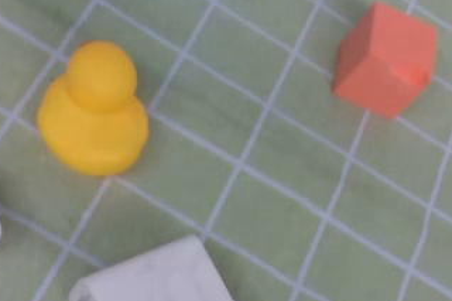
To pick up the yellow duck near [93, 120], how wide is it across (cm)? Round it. 5
